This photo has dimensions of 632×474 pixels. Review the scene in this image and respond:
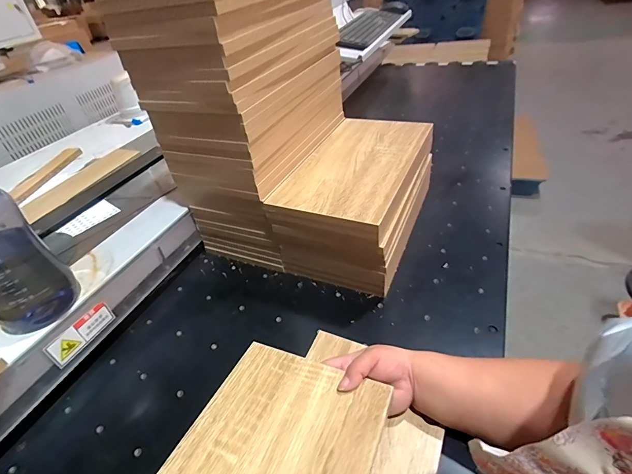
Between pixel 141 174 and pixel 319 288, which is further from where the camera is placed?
pixel 141 174

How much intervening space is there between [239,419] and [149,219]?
1.429 ft

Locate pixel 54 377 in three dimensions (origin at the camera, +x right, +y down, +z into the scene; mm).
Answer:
(-380, 205, 509)

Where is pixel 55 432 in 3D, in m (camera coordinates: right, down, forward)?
(-0.367, 0.274, 0.496)

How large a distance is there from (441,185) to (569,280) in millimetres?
1326

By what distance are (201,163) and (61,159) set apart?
2.022ft

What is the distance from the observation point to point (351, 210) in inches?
20.99

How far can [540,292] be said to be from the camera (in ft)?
5.59

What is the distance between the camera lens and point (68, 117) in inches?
84.51

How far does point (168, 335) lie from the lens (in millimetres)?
601

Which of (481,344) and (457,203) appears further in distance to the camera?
(457,203)

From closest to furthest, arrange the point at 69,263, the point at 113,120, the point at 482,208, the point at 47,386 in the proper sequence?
the point at 47,386
the point at 69,263
the point at 482,208
the point at 113,120

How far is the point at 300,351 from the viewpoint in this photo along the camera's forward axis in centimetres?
54.9

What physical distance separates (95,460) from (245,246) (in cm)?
38.5

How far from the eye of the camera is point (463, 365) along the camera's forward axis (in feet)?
1.38

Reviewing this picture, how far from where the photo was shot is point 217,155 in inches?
21.83

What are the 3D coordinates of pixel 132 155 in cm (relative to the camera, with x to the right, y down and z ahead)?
(-48.0, -21.3, 90.2)

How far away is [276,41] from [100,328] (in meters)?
0.53

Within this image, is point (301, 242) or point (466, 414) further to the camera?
point (301, 242)

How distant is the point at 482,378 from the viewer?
397 millimetres

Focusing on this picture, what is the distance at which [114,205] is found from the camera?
749 millimetres

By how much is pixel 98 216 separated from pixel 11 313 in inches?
11.26

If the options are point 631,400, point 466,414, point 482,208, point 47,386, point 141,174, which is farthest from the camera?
point 141,174
